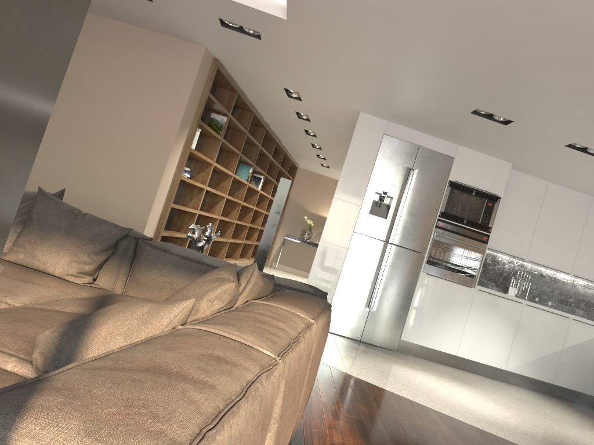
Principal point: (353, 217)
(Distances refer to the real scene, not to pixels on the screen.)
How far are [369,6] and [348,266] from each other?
313 cm

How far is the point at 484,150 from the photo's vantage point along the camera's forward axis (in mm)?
5851

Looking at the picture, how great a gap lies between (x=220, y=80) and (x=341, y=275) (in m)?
2.73

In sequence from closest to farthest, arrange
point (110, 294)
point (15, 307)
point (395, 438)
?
point (15, 307) < point (110, 294) < point (395, 438)

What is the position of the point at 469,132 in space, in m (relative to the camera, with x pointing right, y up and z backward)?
(1.22, 0.89, -5.36)

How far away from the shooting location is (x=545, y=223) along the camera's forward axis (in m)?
6.33

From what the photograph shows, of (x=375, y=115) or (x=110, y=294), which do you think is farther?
(x=375, y=115)

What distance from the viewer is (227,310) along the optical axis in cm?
164

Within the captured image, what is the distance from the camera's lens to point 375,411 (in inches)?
131

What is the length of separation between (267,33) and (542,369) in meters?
4.78

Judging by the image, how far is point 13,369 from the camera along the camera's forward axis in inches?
50.1

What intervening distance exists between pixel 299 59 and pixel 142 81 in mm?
1714

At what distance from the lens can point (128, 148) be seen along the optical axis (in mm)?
5156

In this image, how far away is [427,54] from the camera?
3769 millimetres

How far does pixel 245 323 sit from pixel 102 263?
1.55 m

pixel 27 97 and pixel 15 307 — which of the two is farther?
pixel 15 307

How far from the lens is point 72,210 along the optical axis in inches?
101

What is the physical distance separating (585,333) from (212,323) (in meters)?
5.82

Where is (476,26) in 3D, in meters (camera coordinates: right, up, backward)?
(0.76, 1.18, -3.15)

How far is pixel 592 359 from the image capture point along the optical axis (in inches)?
240

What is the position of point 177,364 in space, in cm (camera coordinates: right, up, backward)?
(-31, -26, -89)

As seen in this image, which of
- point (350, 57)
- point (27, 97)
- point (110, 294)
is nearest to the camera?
point (27, 97)

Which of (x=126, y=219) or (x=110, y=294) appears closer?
(x=110, y=294)
